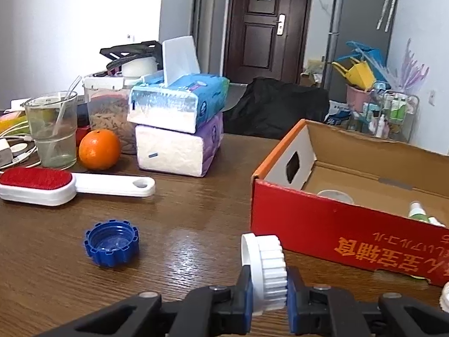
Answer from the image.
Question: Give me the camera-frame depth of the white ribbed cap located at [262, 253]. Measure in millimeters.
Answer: 136 millimeters.

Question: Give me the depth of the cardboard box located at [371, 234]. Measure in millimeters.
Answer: 281 millimeters.

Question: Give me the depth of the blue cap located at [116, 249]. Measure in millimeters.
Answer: 261 millimeters.

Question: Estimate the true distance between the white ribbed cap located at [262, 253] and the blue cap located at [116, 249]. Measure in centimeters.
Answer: 18 centimeters.

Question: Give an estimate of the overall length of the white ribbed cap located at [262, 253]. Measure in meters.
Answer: 0.03 meters.

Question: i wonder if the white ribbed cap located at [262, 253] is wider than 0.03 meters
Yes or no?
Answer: No.

